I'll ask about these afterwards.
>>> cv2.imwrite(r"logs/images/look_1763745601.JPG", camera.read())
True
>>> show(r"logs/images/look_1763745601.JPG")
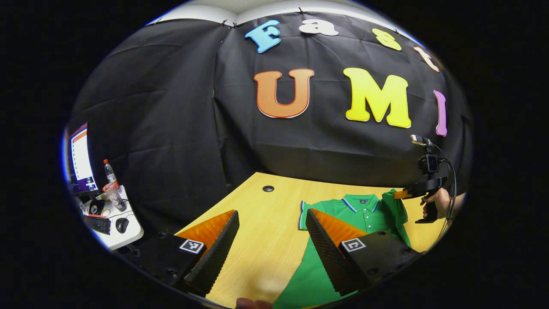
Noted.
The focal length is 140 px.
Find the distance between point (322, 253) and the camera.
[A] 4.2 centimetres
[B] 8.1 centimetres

[B] 8.1 centimetres

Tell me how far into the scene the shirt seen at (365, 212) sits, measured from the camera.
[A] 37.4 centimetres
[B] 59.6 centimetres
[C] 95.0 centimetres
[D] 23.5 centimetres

[A] 37.4 centimetres

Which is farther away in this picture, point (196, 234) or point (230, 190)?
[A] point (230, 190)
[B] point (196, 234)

[A] point (230, 190)

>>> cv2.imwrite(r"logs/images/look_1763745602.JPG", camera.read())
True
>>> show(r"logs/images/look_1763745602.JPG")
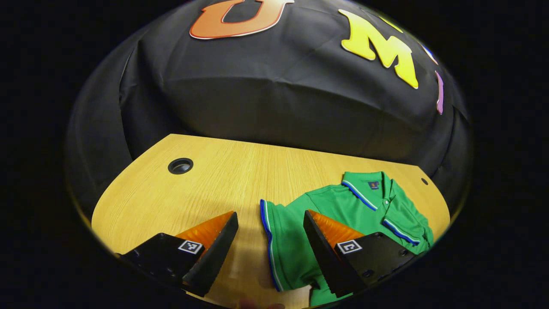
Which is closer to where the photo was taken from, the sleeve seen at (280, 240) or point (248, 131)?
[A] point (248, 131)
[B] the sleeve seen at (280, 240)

[B] the sleeve seen at (280, 240)

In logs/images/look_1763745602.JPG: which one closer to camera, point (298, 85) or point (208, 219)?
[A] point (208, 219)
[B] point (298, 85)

[A] point (208, 219)

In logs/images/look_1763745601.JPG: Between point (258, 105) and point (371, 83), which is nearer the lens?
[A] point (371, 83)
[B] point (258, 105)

[A] point (371, 83)

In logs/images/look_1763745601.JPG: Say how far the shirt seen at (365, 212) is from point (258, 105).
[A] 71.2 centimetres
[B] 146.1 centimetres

[A] 71.2 centimetres

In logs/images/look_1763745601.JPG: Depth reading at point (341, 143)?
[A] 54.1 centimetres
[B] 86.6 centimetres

[A] 54.1 centimetres

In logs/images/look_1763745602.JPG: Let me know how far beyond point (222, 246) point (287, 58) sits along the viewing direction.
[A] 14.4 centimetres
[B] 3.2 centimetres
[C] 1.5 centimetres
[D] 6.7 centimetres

[A] 14.4 centimetres

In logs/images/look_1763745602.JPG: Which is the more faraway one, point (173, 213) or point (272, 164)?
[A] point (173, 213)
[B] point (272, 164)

[B] point (272, 164)

